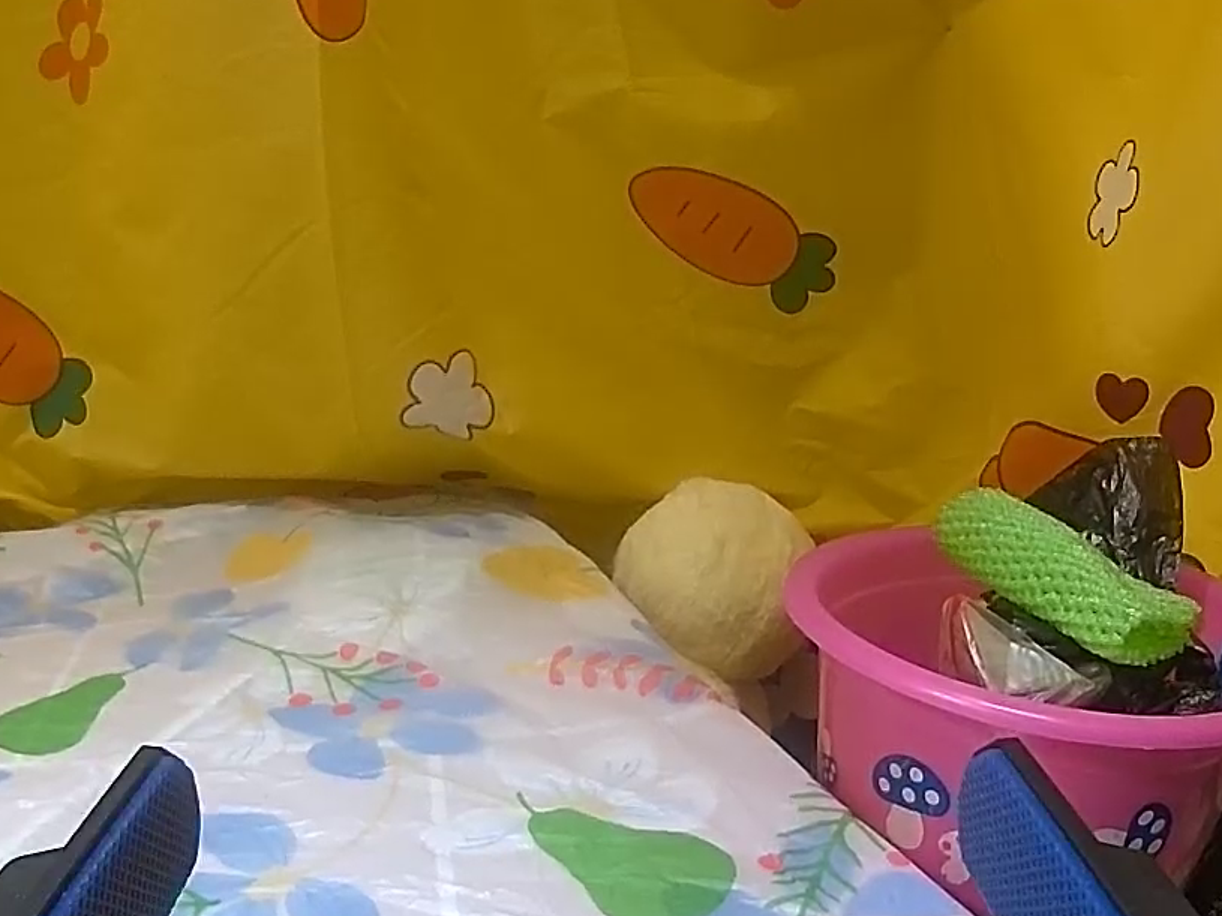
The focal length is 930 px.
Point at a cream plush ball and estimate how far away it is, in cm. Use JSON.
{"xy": [708, 561], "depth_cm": 58.9}
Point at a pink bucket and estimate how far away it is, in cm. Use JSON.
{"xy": [1149, 784], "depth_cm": 26.6}
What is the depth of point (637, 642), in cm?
49.4
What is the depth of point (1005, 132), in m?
0.584
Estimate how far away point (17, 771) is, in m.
0.353
